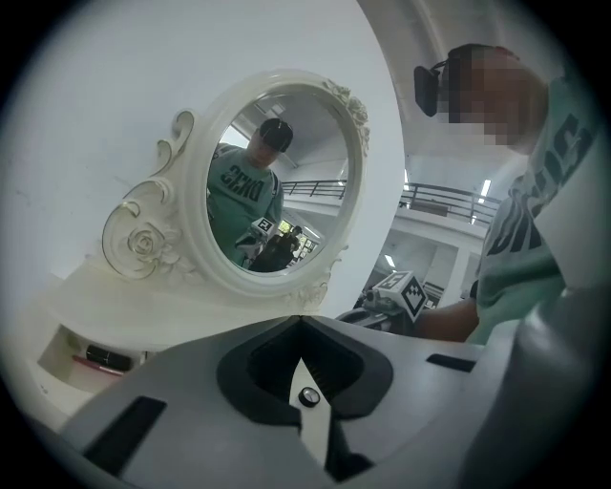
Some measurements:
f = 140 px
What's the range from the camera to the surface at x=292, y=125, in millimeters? 317 millimeters.
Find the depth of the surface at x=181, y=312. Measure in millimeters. 232 millimeters.
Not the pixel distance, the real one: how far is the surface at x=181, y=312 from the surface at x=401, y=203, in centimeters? 413.4 centimeters.
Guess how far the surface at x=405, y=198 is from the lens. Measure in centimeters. 309.4 centimeters.
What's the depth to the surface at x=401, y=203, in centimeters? 314.8 centimeters.
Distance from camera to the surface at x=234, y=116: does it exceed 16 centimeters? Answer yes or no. Yes.
